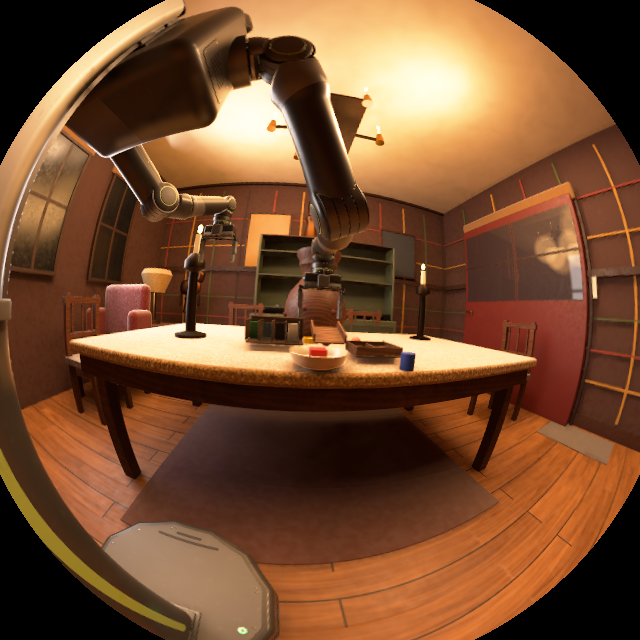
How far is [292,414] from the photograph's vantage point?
1730mm

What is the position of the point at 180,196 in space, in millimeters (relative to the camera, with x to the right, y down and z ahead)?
(-383, -339, 431)

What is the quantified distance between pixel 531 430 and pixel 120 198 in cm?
506.6

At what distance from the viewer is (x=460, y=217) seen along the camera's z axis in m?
2.89

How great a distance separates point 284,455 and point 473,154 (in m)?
3.60

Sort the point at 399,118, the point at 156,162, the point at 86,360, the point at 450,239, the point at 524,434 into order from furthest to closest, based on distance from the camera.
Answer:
the point at 450,239, the point at 156,162, the point at 399,118, the point at 524,434, the point at 86,360

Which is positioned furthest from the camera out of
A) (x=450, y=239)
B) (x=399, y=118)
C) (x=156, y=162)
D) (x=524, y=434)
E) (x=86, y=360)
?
(x=450, y=239)

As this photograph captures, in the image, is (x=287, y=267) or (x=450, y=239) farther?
(x=450, y=239)

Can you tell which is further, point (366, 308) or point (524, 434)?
point (366, 308)

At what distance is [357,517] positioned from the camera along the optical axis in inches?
26.13

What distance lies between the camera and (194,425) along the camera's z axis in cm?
128.8

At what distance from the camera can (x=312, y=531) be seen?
58.1 cm

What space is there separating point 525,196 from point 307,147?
3152 mm

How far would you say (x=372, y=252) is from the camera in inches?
113.96

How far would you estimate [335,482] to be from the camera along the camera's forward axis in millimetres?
920

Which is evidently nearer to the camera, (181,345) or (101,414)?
(181,345)

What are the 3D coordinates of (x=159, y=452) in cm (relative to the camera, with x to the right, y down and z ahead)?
(-99.9, 82.5, 88.4)

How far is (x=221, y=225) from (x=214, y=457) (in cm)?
124.3

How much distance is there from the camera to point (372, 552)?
0.46 meters

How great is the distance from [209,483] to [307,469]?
1.830 feet

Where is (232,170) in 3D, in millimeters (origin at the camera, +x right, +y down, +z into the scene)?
(-1328, -2270, 2510)

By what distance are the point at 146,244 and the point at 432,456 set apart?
4.19 m

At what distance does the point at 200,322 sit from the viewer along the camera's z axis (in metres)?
2.97
